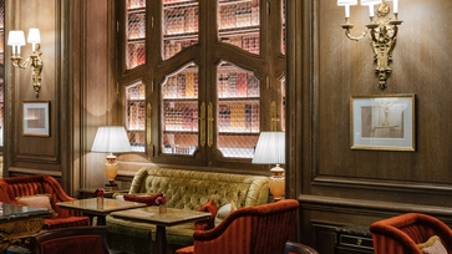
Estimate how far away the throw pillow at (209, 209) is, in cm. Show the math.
Edges: (210, 198), (203, 230)
Real span: about 29.3 cm
Apparent span = sqrt((210 - 203)^2 + (230 - 198)^2) = 33 px
Focal length: about 700 px
Depth = focal length * real span / apparent span = 700 * 29.3 / 33 = 621.5 cm
